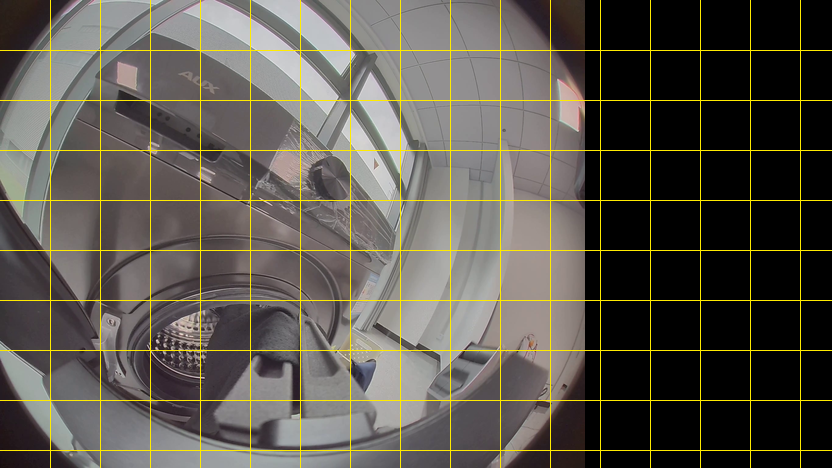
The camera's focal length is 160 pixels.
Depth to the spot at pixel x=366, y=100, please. Somewhere near 1176 mm.
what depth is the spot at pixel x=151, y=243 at 119 mm from the camera.
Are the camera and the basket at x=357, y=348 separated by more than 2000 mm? No
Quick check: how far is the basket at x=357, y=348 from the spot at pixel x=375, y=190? approx 1475 mm
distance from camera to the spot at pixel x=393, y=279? About 1812 mm from the camera.
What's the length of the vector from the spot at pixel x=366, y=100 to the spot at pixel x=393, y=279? Around 2105 mm, point to point.
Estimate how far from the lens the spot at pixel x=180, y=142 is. Roughly 110 mm.
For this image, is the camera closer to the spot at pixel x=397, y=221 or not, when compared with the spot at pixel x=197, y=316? No
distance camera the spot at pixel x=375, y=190 1556 mm.
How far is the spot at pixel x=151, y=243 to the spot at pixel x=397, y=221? They're about 2253 mm apart.
